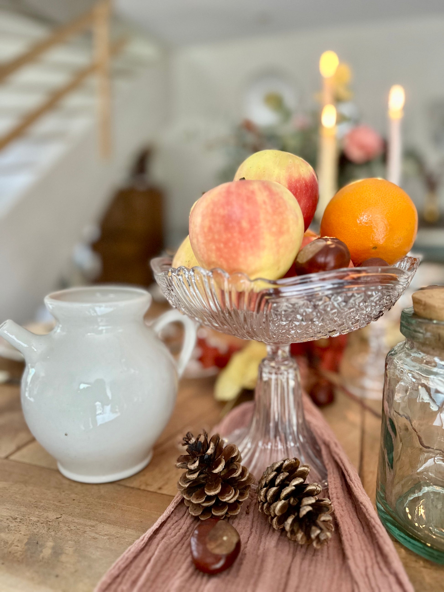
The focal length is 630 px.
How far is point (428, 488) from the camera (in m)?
0.463
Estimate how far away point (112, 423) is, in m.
0.487
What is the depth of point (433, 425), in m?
0.442
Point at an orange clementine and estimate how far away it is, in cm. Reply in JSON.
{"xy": [372, 220], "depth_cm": 48.4}
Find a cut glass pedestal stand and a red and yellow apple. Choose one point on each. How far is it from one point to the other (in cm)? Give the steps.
Cut glass pedestal stand: at (279, 330), depth ≈ 45.8 cm
Red and yellow apple: at (247, 228), depth ≈ 43.7 cm
Offset in the image plane ≈ 7.6 cm
Depth offset = 45.8 − 43.7 = 2.1 cm
Straight-line distance = √(offset in the image plane² + depth offset²) = √(7.6² + 2.1²) = 7.9 cm
